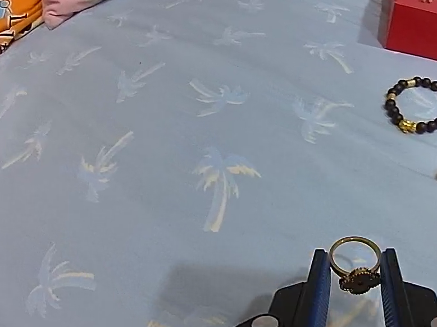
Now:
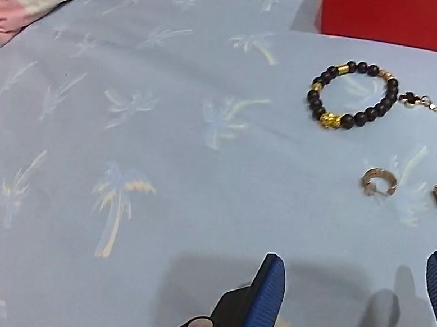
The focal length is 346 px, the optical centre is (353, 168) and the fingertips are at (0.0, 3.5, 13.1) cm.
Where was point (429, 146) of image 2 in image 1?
out of view
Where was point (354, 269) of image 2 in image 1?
[436, 246]
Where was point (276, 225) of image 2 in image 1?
[371, 209]
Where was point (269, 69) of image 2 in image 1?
[346, 76]
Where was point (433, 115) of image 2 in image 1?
out of view
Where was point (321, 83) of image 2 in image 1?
[394, 94]
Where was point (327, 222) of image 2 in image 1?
[413, 208]
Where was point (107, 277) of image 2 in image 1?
[218, 250]
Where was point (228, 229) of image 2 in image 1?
[332, 211]
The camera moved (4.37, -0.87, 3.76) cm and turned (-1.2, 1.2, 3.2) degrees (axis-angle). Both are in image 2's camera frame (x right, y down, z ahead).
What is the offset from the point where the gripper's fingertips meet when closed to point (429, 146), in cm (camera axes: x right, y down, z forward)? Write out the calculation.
Same point in image 1: out of view, so can't triangulate
Depth ~ 20.1 cm
Right of the camera = (x - centre x) * depth / focal length = (429 - 353) * 20.1 / 346 = 4.4 cm
Down from the camera = (y - centre y) * depth / focal length = (146 - 168) * 20.1 / 346 = -1.3 cm
Offset = (right, down, depth) - fingertips = (4.4, -1.3, 20.1) - (0.0, 3.5, 13.1) = (4.4, -4.8, 7.0) cm
Is that point where the fingertips would close? no
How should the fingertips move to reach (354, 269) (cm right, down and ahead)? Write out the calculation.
Same point in image 1: (436, 246)
Lens distortion: small
Corrected for the turn = (436, 246) rotated by (1.2, -1.2, -3.2) degrees = (432, 234)
Disparity in x = 432 - 354 = 78 px
Pixels from centre = 432 - 353 = 79 px
Depth = (focal length * move right - pixels from centre * move ahead) / disparity = (346 * 4.37 - 79 * 3.76) / 78 = (1512.02 - 297.04) / 78 = 1214.98 / 78 = 15.6 cm
Right of the camera ~ 0.0 cm
Down from the camera ~ 4.7 cm
Offset = (right, down, depth) - fingertips = (0.0, 4.7, 15.6) - (0.0, 3.5, 13.1) = (0.0, 1.2, 2.5) cm
Is that point where the fingertips would close? no
